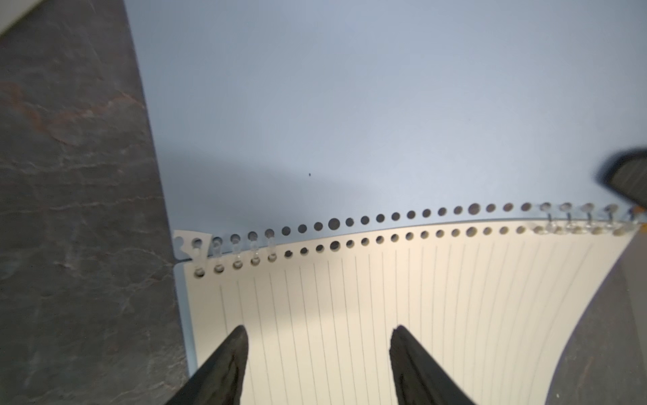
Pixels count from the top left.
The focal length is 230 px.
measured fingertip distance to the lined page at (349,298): 52 millimetres
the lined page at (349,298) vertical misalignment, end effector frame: down 26 millimetres
